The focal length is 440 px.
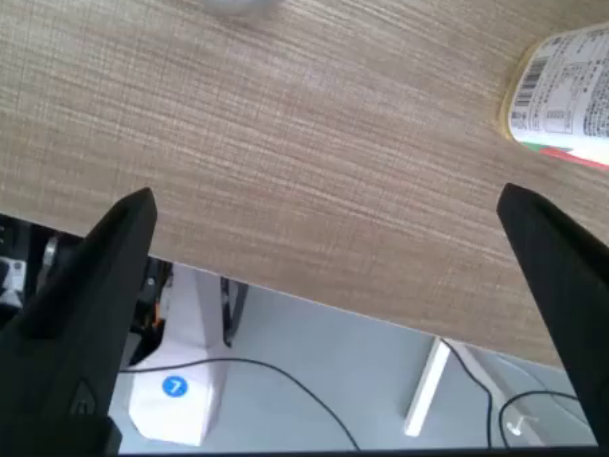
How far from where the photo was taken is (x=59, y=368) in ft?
0.219

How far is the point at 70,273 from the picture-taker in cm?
8.4

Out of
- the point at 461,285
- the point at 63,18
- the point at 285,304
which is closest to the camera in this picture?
the point at 63,18

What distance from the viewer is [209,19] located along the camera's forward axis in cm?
22.6

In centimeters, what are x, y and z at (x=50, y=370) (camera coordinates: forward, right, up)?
(6.6, -3.9, -2.2)

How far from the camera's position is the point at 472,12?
23.7cm

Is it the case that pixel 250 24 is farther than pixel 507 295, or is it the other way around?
pixel 507 295

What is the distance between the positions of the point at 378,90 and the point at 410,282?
116 millimetres

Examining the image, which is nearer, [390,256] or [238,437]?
[390,256]

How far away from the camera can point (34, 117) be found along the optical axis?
0.229 meters

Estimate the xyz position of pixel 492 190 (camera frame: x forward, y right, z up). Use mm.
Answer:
(262, 110, 23)

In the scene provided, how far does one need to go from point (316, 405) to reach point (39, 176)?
3.557 ft

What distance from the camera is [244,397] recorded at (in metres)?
1.155

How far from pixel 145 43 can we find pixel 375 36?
12.1cm

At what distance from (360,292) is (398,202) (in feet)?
0.195

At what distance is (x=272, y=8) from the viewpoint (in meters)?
0.227

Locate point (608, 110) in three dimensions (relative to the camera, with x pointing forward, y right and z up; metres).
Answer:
(0.176, 0.120, 0.047)

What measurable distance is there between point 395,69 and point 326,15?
0.047 m

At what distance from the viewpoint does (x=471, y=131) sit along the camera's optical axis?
25.2 cm

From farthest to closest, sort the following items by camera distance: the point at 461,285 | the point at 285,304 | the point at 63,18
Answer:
the point at 285,304, the point at 461,285, the point at 63,18

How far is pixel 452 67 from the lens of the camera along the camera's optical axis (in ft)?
0.797

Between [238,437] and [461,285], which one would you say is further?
[238,437]

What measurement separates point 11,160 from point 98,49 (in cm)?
7.8
